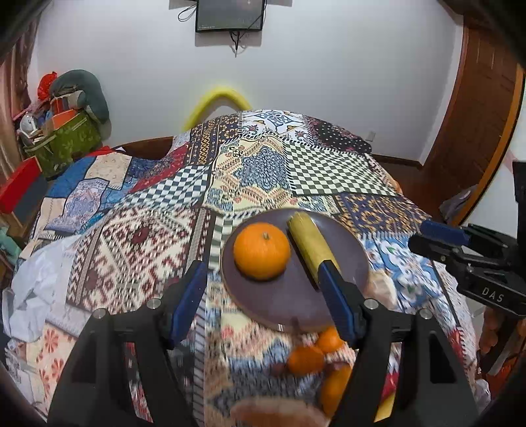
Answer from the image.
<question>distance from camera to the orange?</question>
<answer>21.3 cm.</answer>
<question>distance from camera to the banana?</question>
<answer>24.2 cm.</answer>
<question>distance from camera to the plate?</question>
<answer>21.5 cm.</answer>
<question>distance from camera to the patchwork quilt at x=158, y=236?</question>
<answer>24.9 cm.</answer>
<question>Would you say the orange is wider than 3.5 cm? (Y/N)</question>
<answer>Y.</answer>
